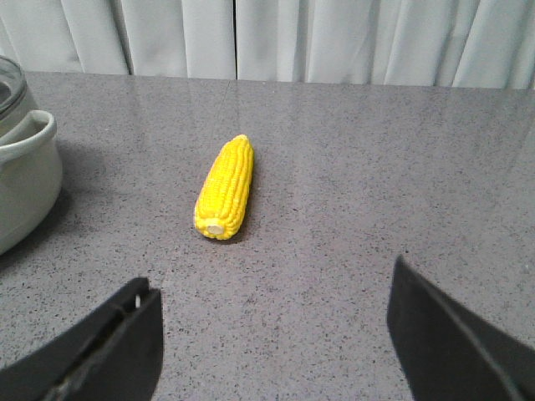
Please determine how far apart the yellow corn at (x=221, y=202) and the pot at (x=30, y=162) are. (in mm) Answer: I get 181mm.
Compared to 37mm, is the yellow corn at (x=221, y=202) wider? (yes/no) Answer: Yes.
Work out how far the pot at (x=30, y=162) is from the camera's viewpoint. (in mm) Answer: I'd estimate 387mm.
